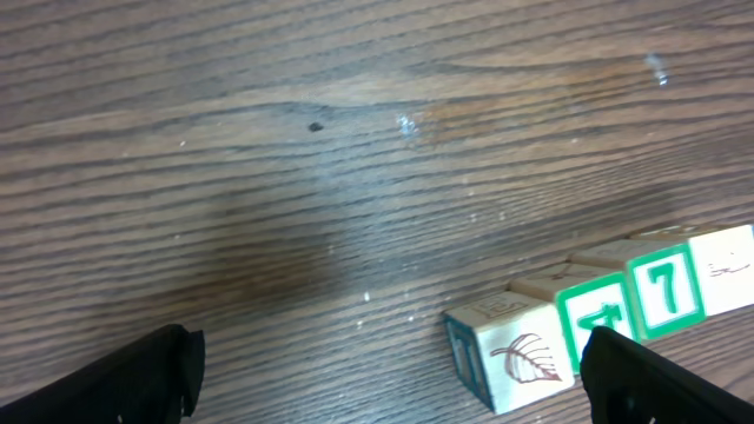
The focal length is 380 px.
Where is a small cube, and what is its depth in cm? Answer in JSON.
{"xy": [503, 329], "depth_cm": 12.5}
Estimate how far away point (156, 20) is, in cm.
13.6
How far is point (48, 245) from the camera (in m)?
0.126
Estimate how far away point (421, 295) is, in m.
0.152
